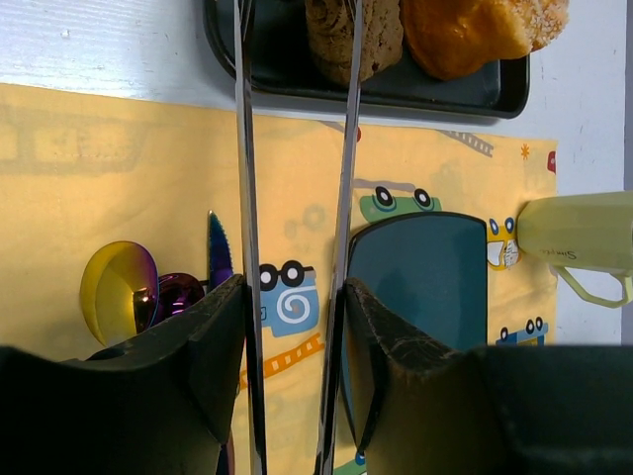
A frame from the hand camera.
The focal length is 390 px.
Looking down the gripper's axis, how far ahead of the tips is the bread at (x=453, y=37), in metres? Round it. 0.23m
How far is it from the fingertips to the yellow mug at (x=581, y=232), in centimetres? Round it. 35cm
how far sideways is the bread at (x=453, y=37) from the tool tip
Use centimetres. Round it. 11cm to the right
